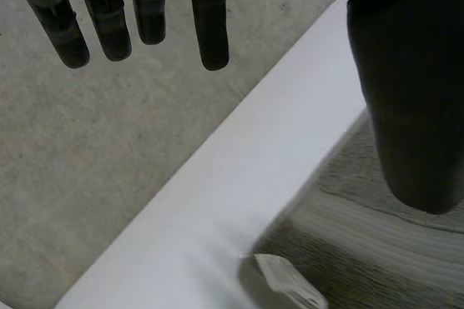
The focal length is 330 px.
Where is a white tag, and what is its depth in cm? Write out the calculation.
Position in the image: (290, 285)
Endpoints: (284, 293), (302, 275)
Apparent size = √((302 − 284)² + (293 − 275)²) = 25 px
Actual size ≈ 1.9 cm
Distance = focal length × actual size ÷ apparent size = 330 × 1.9 ÷ 25 = 25.1 cm
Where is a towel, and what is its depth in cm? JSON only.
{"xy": [396, 278], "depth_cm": 19.4}
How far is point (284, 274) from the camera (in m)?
0.256
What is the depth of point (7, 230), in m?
0.541
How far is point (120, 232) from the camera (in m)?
0.612
